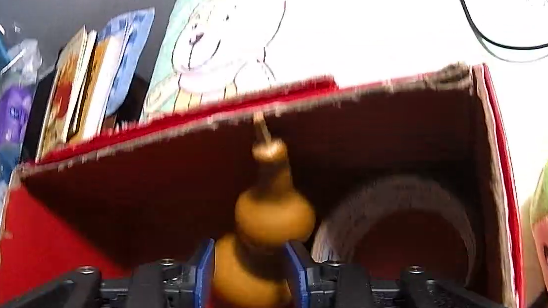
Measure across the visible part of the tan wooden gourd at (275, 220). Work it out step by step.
True size ≈ 3.4 cm
Edge pixels: (234, 208), (311, 232)
Apparent size = sqrt((311 - 234)^2 + (232 - 208)^2) = 81 px
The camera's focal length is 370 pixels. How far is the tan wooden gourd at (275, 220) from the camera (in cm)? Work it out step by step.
Depth = focal length * true size / apparent size = 370 * 3.4 / 81 = 15.5 cm
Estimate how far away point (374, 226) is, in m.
0.221
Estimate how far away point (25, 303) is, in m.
0.066
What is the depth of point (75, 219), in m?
0.279
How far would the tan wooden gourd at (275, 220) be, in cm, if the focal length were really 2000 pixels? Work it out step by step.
Depth = focal length * true size / apparent size = 2000 * 3.4 / 81 = 84.0 cm
